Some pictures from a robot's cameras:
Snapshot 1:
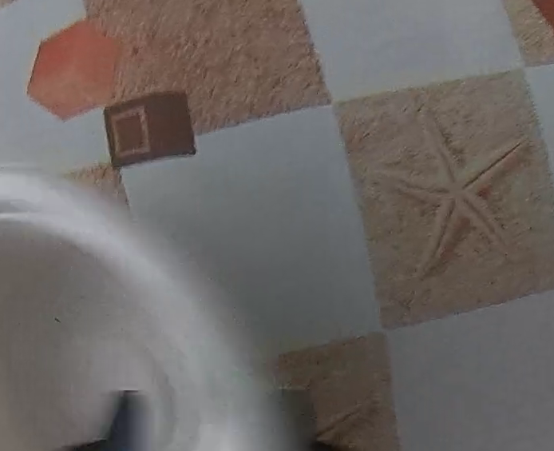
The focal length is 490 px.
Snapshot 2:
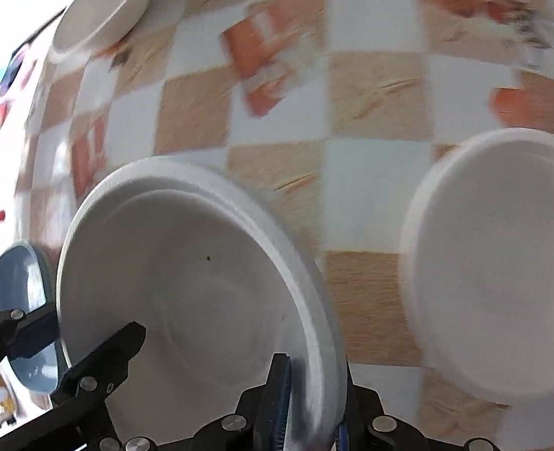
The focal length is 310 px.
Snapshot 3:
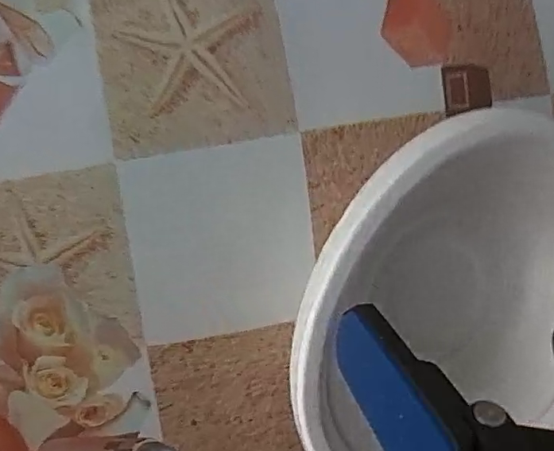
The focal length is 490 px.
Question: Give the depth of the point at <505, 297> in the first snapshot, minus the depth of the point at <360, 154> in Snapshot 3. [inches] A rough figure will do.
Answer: -2

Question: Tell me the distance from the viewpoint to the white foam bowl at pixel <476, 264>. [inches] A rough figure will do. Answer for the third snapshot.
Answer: 7

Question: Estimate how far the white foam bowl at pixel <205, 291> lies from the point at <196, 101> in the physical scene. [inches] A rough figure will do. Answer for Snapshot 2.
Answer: 6

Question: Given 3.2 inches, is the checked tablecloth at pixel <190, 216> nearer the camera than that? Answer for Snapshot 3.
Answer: no

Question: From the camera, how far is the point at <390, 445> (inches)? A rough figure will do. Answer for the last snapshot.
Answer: 4

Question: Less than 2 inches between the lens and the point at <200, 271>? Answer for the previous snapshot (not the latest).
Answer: no

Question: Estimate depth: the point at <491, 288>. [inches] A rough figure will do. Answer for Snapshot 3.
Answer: 7

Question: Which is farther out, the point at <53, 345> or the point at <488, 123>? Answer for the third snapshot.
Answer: point at <53, 345>

